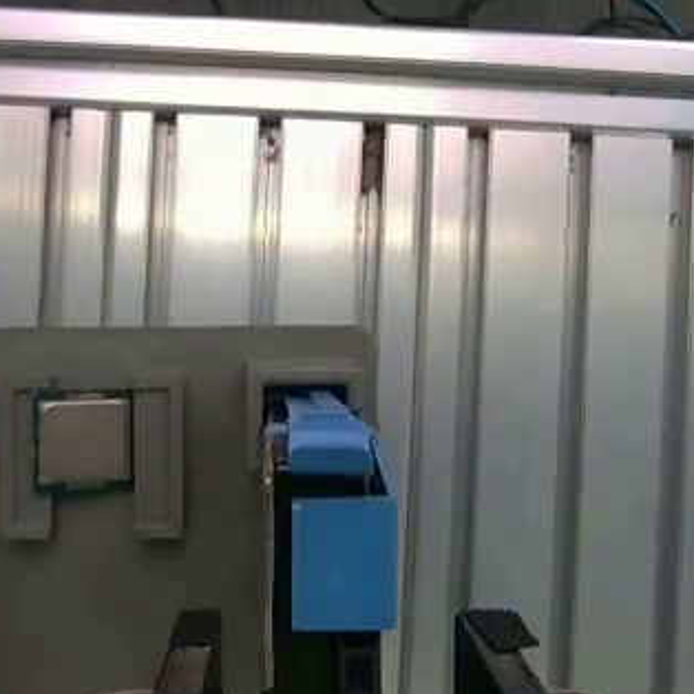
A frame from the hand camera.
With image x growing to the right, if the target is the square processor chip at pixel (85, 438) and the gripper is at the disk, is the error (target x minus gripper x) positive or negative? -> negative
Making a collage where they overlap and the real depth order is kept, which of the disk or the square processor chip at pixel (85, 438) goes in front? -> the disk
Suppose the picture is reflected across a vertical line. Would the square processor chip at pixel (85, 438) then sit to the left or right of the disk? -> right
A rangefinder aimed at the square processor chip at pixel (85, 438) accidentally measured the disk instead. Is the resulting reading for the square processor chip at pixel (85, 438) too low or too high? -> too low
